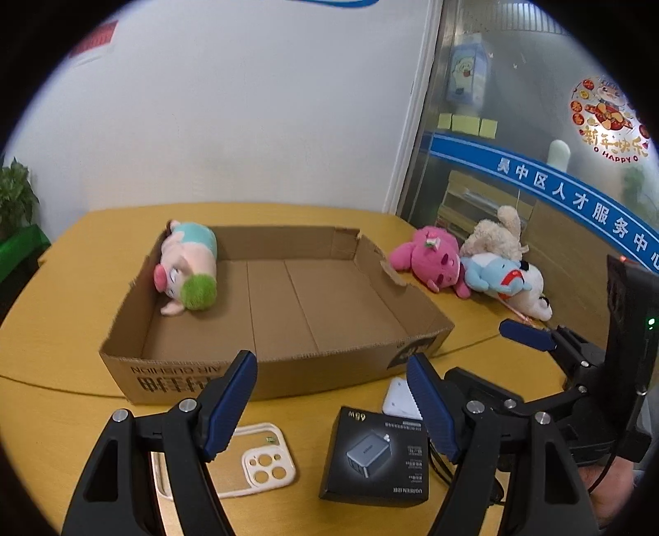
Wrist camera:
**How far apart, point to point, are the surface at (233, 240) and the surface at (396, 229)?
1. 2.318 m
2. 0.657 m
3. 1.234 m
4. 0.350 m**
2.

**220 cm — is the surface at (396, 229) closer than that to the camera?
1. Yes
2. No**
1.

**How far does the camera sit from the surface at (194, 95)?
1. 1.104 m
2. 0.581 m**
2.

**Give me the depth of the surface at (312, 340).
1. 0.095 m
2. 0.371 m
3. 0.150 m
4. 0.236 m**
2.

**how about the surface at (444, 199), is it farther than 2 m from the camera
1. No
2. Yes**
1.

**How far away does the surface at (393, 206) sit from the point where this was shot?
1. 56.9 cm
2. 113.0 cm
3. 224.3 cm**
2.

